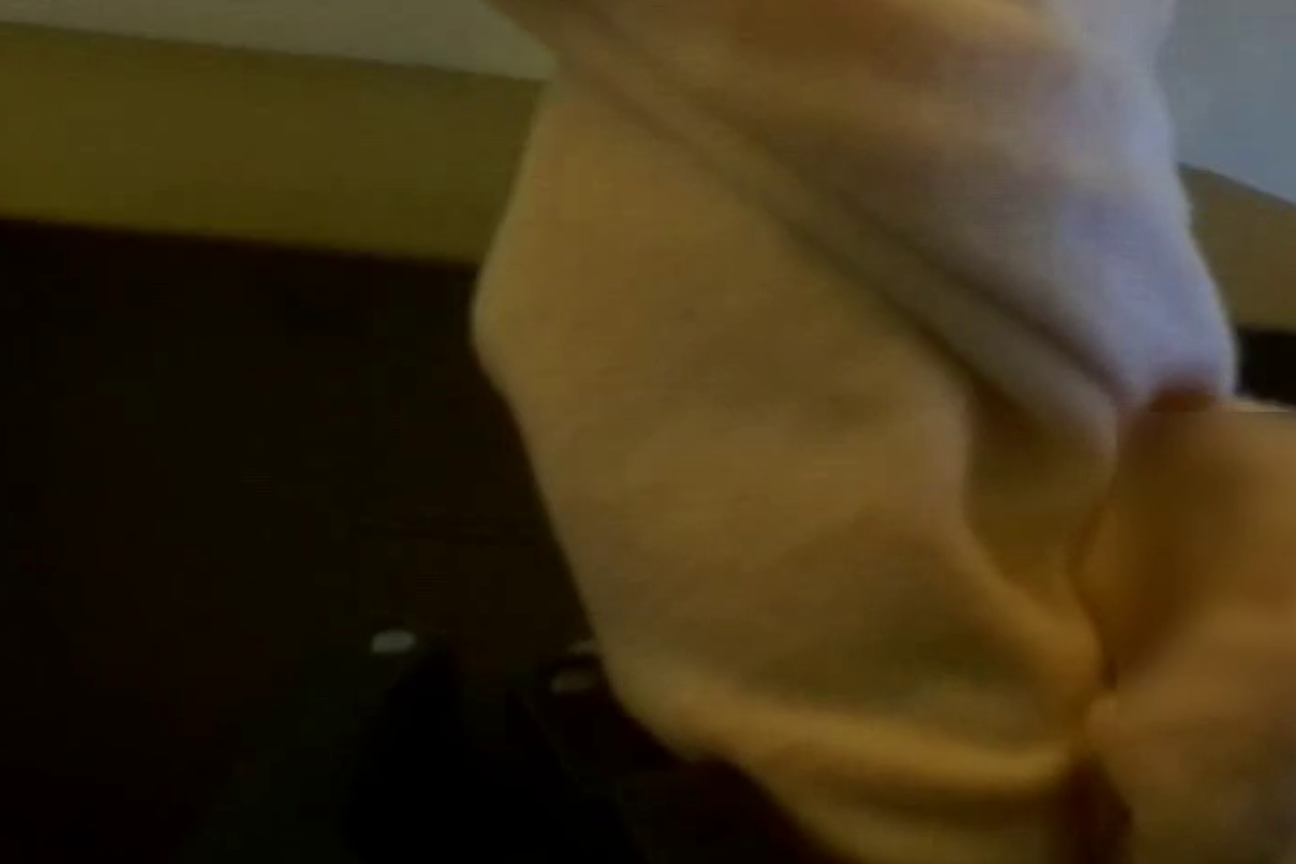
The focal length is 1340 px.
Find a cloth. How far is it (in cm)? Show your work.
Location: (831, 431)
Edge pixels: (521, 437), (1182, 192)
Apparent span = sqrt((1182 - 521)**2 + (437 - 192)**2) = 705 px
Physical span ~ 5.5 cm
Distance = focal length * physical span / apparent span = 1340 * 5.5 / 705 = 10.5 cm
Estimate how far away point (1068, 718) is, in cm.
10.5
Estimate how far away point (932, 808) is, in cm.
9.9
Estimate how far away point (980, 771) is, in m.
0.103
